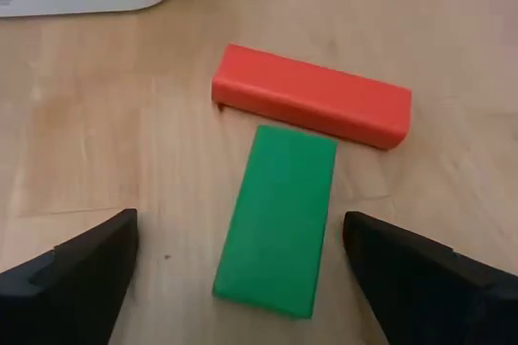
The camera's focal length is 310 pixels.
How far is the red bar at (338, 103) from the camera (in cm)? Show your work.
Physical size ≈ 7.1 cm
Opposite edges: (217, 71), (409, 123)
Size in pixels = sqrt((409 - 217)^2 + (123 - 71)^2) = 199 px
Depth = focal length * physical size / size in pixels = 310 * 7.1 / 199 = 11.1 cm
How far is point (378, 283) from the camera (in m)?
0.089
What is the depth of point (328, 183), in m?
0.098
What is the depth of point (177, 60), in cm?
13.4
